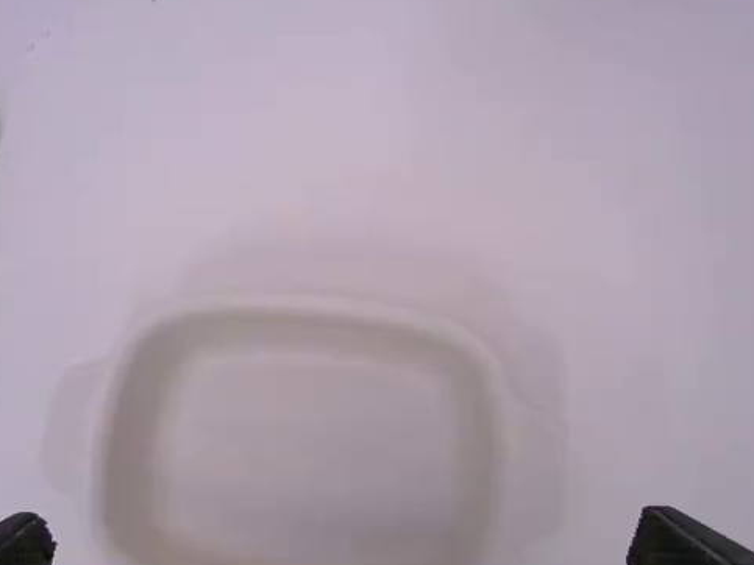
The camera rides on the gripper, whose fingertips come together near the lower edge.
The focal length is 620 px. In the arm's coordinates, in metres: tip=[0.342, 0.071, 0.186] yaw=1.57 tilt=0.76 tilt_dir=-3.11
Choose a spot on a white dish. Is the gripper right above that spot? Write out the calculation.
White dish: pixel (308, 439)
Going straight down, the gripper lands at: (361, 523)
Gap right in the image ≈ -0.026 m
Gap up in the image ≈ 0.042 m
Image right, in the arm's axes = (cos(yaw), sin(yaw)) = (cos(1.57), sin(1.57)) = (0.001, 1.000)
Image up, in the arm's axes = (-sin(yaw), cos(yaw)) = (-1.000, 0.001)
Move = gap right × image right + gap up × image up = -0.026 × (0.001, 1.000) + 0.042 × (-1.000, 0.001) = (-0.042, -0.026) m
New position = tip + move = (0.342, 0.071) + (-0.042, -0.026) = (0.300, 0.045) m
Length of the move = √((-0.042)² + (-0.026)²) = 0.049 m
Lined up (within 0.02 m)? 0.049 ≥ 0.02, so no
